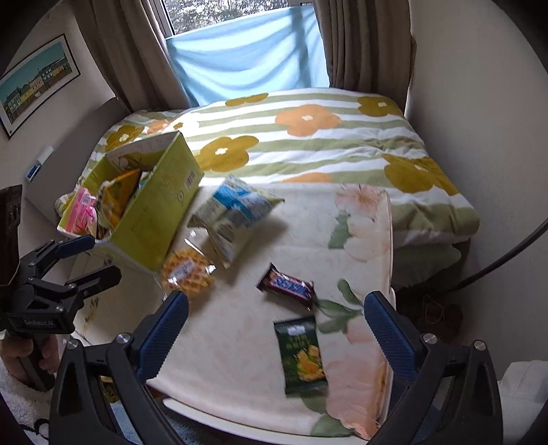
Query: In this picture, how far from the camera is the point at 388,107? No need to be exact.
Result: 31 in
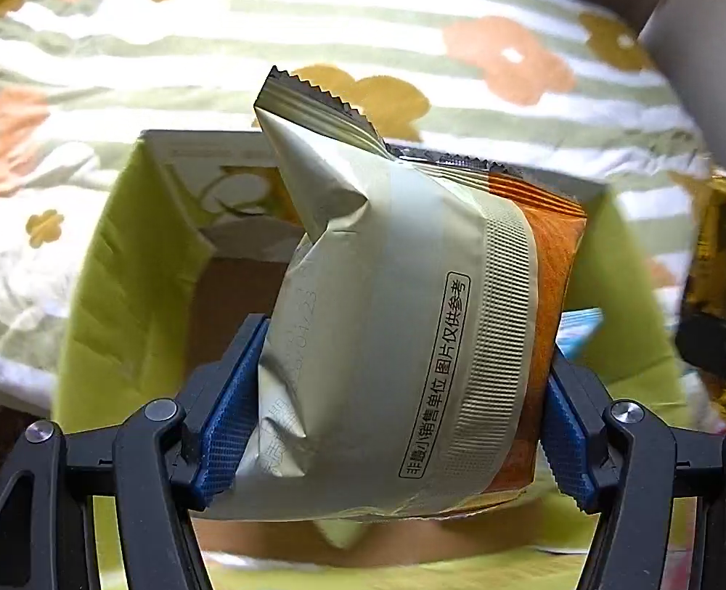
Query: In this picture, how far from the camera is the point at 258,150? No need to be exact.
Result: 10 in
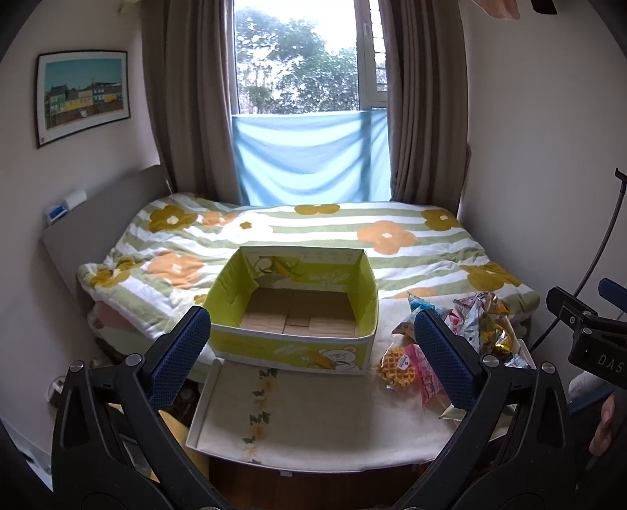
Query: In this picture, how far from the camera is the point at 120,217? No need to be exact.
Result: 42 in
